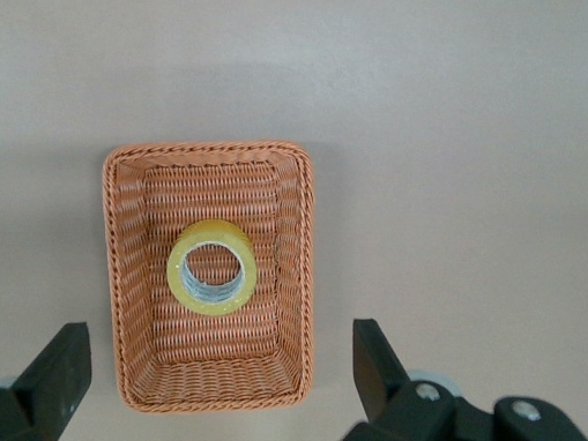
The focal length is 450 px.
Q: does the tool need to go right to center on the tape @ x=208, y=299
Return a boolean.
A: false
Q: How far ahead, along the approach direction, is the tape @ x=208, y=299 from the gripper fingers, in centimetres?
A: Counting only the direction the gripper points, the tape @ x=208, y=299 is ahead of the jaw tips by 37.9 cm.
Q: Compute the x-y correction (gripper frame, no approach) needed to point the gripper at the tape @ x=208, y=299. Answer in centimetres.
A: To center the tape @ x=208, y=299 on the tool axis, the gripper moves 3.9 cm to the left and 15.2 cm down.
